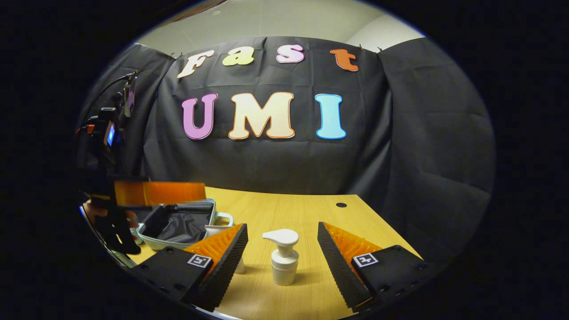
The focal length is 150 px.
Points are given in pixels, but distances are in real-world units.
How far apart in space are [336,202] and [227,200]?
0.563m

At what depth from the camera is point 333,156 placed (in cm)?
76.2

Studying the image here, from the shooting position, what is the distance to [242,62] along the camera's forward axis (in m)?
0.777

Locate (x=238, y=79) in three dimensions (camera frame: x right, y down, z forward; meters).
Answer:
(-0.313, -0.634, 0.756)

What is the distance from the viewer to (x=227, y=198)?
701 millimetres

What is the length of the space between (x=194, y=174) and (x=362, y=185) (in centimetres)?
107.7

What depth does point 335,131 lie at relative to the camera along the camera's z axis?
0.747 m

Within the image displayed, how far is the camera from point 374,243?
12.92 inches

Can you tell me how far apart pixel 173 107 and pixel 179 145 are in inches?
14.03

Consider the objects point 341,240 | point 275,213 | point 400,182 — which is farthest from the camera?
point 400,182

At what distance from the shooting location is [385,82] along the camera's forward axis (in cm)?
69.1

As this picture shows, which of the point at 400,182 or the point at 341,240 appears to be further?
the point at 400,182

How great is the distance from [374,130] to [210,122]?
1002mm

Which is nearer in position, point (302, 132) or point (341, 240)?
point (341, 240)

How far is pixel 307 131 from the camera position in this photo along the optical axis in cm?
75.7

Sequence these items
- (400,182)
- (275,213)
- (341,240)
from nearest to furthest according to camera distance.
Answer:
(341,240) → (275,213) → (400,182)

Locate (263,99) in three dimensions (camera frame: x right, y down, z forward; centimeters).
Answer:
(-12.5, -43.1, 75.5)

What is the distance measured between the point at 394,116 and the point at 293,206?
0.900 metres

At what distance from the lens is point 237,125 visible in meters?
0.753

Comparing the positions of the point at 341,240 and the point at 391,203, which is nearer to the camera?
the point at 341,240

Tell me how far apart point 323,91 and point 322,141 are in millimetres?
362

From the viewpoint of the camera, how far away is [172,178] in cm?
80.9

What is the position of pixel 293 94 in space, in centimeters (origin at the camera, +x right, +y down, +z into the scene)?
(4.8, -47.4, 75.8)
